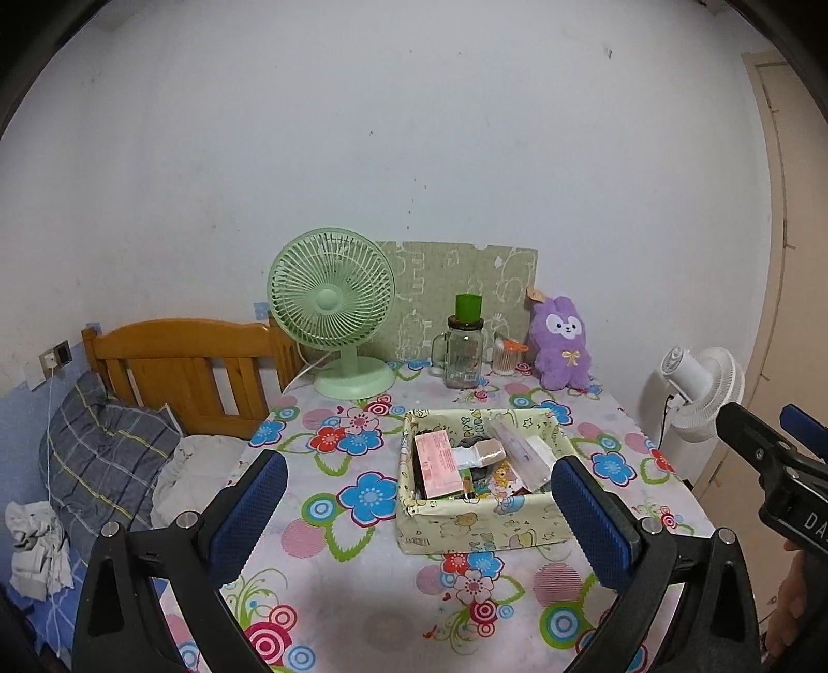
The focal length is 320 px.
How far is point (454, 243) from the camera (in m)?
0.671
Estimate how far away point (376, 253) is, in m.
0.481
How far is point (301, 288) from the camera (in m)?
0.476
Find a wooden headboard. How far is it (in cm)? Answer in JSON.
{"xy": [168, 356], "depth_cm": 73.1}
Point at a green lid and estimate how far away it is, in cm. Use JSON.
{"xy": [467, 305], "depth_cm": 59.6}
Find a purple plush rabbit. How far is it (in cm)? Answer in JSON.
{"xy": [556, 330], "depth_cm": 64.7}
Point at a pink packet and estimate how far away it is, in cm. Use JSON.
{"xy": [441, 478], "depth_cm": 32.4}
